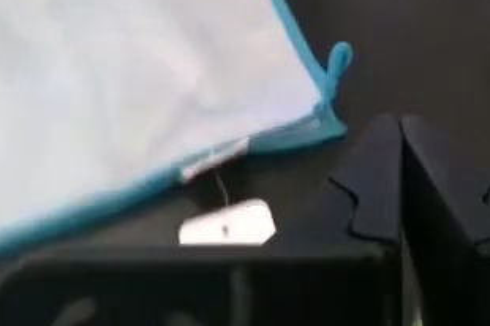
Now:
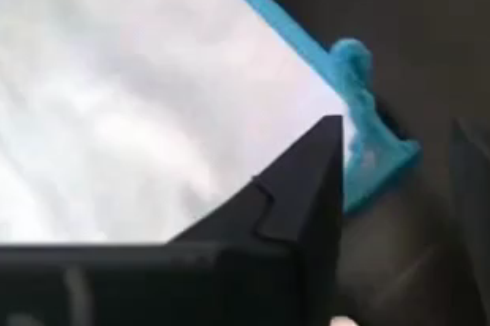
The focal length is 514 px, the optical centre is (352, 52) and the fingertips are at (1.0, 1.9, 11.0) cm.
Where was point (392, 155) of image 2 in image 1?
[330, 128]
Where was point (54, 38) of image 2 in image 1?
out of view
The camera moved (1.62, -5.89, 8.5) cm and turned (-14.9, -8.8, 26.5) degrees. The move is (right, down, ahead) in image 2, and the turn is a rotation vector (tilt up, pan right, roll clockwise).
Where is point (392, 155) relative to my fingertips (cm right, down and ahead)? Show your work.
Match in image 1: (330, 128)
Lens distortion: small
With the camera's turn undone = (330, 128) rotated by (14.9, 8.8, -26.5) degrees = (413, -18)
Parallax in y = -18 − 155 = -173 px
Pixels from centre = -18 − 52 = -70 px
Depth = (focal length × move down − pixels from centre × move ahead) ÷ parallax = (514 × (-5.89) − (-70) × 8.5) ÷ (-173) = (-3027.46 − (-595)) ÷ (-173) = -2432.46 ÷ (-173) = 14.1 cm
Right of the camera = (x − centre x) × depth ÷ focal length = (392 − 352) × 14.1 ÷ 514 = 1.1 cm
Down from the camera = (y − centre y) × depth ÷ focal length = (155 − 52) × 14.1 ÷ 514 = 2.8 cm
From the fingertips = (right, down, depth) − fingertips = (1.1, 2.8, 14.1) − (1.0, 1.9, 11.0) = (0.1, 0.9, 3.1) cm
Between the fingers? no
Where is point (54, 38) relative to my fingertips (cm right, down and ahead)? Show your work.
Match in image 1: out of view, so can't triangulate
Depth by eye ≈ 20.0 cm
Right of the camera = (x − centre x) × depth ÷ focal length = (54 − 352) × 20.0 ÷ 514 = -11.6 cm
Down from the camera = (y − centre y) × depth ÷ focal length = (38 − 52) × 20.0 ÷ 514 = -0.5 cm
From the fingertips = (right, down, depth) − fingertips = (-11.6, -0.5, 20.0) − (1.0, 1.9, 11.0) = (-12.6, -2.4, 9.0) cm
Between the fingers? no
